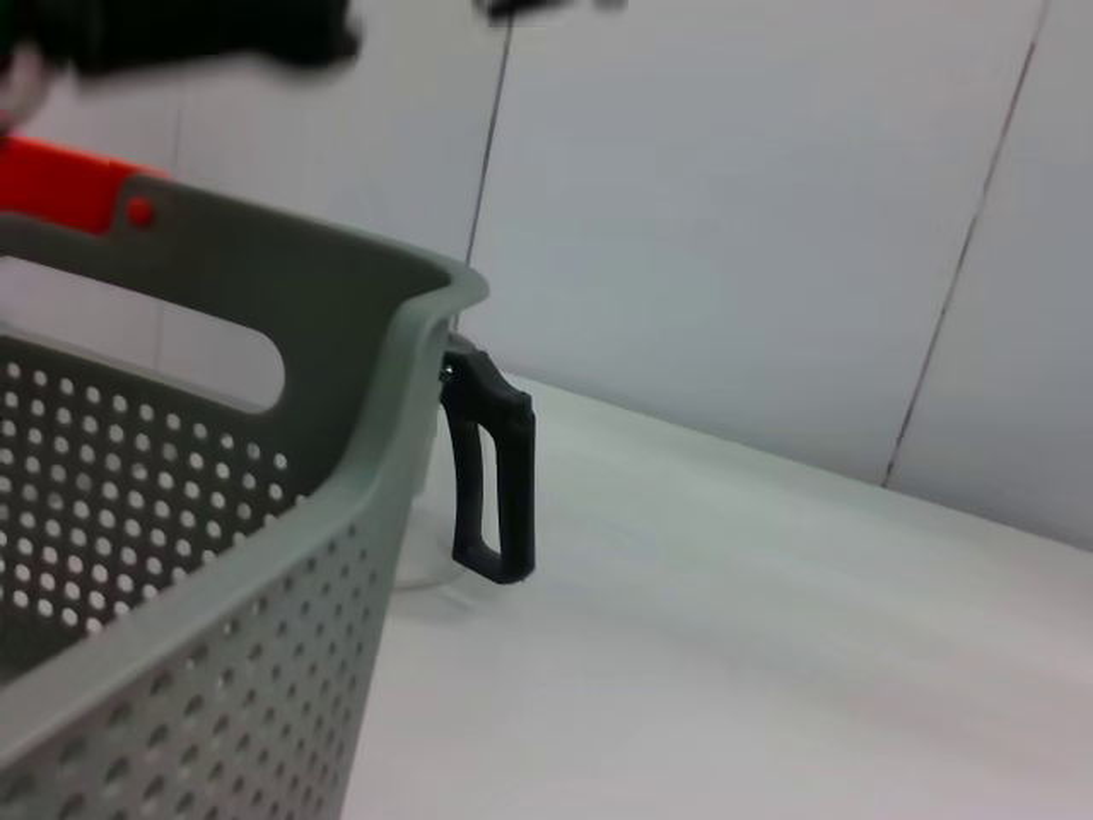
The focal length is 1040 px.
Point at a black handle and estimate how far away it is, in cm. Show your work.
Pixel: (480, 400)
Endpoints: (489, 357), (489, 578)
Size in pixels = 578 - 357 = 221 px
Real size: about 10.4 cm
Depth = focal length * real size / size in pixels = 1040 * 10.4 / 221 = 48.9 cm
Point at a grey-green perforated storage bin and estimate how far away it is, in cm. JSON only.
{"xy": [202, 545], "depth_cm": 33.5}
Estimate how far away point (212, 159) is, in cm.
56.0
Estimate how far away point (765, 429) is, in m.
0.863
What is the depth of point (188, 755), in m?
0.186
